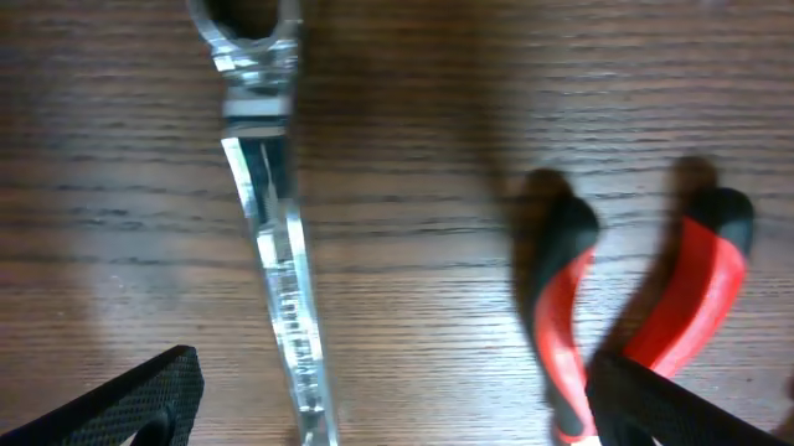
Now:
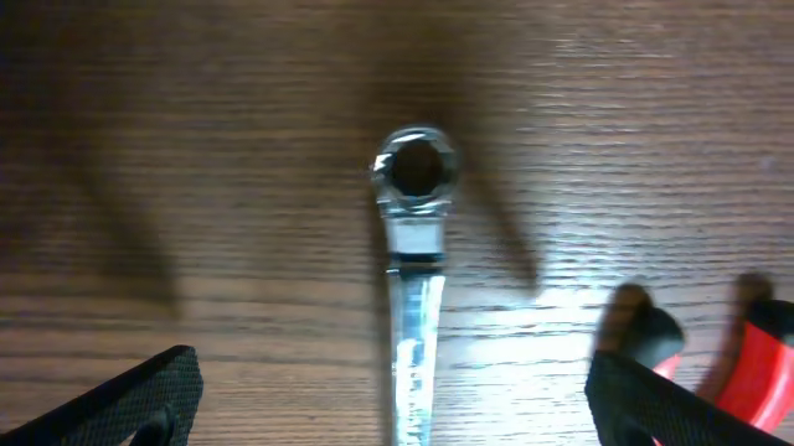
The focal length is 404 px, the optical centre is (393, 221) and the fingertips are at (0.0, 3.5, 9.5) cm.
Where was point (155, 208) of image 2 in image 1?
out of view
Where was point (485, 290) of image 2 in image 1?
[374, 175]
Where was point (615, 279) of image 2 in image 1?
[527, 163]
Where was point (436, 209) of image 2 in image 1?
[278, 57]
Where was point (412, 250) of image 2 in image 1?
[253, 112]
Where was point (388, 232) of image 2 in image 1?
[229, 90]
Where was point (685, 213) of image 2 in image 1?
[607, 75]
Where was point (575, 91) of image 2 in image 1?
out of view
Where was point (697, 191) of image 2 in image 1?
[620, 44]
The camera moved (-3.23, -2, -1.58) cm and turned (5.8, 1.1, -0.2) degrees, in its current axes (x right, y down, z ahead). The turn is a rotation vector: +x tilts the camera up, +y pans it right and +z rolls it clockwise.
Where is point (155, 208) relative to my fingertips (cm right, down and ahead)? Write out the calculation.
Match in image 1: out of view, so can't triangulate
Estimated depth ≈ 9.8 cm
Right of the camera = (x - centre x) * depth / focal length = (155 - 393) * 9.8 / 404 = -5.8 cm
Down from the camera = (y - centre y) * depth / focal length = (208 - 221) * 9.8 / 404 = -0.3 cm
From the fingertips = (right, down, depth) - fingertips = (-5.8, -0.3, 9.8) - (0.0, 3.5, 9.5) = (-5.8, -3.8, 0.3) cm
Between the fingers? no
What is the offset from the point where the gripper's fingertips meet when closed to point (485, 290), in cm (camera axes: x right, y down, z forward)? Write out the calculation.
Match in image 1: (374, 175)
Lens distortion: small
Without the rotation = (374, 175) rotated by (-5.8, -1.1, 0.2) degrees = (366, 216)
Parallax in x = 366 - 485 = -119 px
Pixels from centre = 366 - 393 = -27 px
Depth = (focal length * move right - pixels from centre * move ahead) / parallax = (404 * (-3.23) - (-27) * (-1.58)) / (-119) = (-1304.92 - 42.66) / (-119) = -1347.58 / (-119) = 11.3 cm
Right of the camera = (x - centre x) * depth / focal length = (485 - 393) * 11.3 / 404 = 2.6 cm
Down from the camera = (y - centre y) * depth / focal length = (290 - 221) * 11.3 / 404 = 1.9 cm
From the fingertips = (right, down, depth) - fingertips = (2.6, 1.9, 11.3) - (0.0, 3.5, 9.5) = (2.6, -1.6, 1.8) cm
Between the fingers? no
